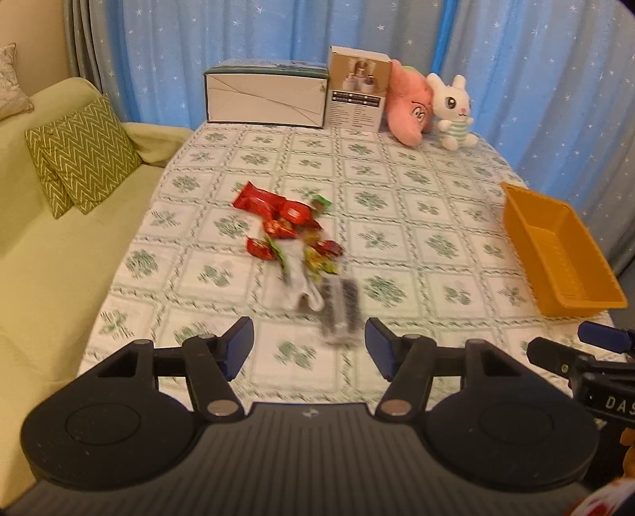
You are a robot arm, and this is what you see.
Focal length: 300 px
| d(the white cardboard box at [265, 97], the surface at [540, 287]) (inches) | 25 |
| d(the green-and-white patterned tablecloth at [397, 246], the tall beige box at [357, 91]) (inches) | 16 |
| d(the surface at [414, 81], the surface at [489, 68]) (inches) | 13 |
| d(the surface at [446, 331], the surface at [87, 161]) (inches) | 47 |
